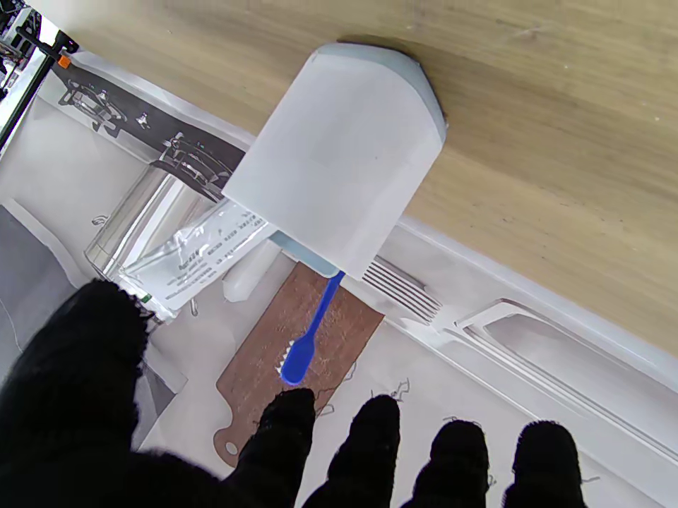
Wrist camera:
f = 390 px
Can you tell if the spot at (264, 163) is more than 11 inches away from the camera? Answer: Nope
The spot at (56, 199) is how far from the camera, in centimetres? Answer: Somewhere near 86.9 centimetres.
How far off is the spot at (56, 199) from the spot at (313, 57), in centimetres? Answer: They're about 91.8 centimetres apart.
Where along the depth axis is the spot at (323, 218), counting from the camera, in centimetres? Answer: Maybe 20.3 centimetres.
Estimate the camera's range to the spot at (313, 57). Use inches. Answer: Roughly 8.5 inches from the viewpoint.
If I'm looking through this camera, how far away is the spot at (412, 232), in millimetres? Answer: The spot at (412, 232) sits about 583 millimetres away.
